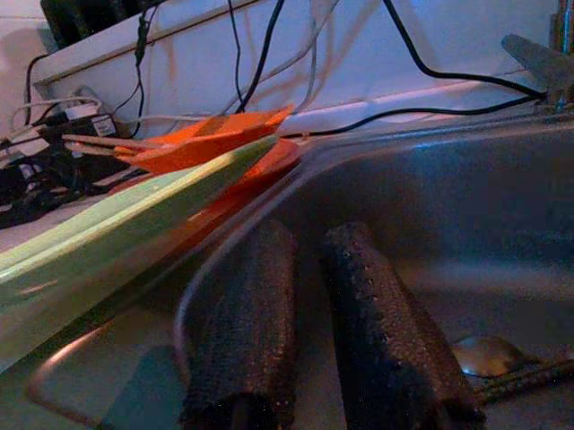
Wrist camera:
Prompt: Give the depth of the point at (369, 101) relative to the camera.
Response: I'd estimate 476 millimeters.

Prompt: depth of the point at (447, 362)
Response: Somewhere near 58 millimeters.

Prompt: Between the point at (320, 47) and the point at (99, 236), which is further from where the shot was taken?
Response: Looks like the point at (320, 47).

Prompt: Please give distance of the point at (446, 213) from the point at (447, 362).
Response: Roughly 367 millimeters in a straight line.

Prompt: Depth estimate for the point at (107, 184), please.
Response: About 543 millimeters.

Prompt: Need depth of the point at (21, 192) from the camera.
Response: About 534 millimeters.

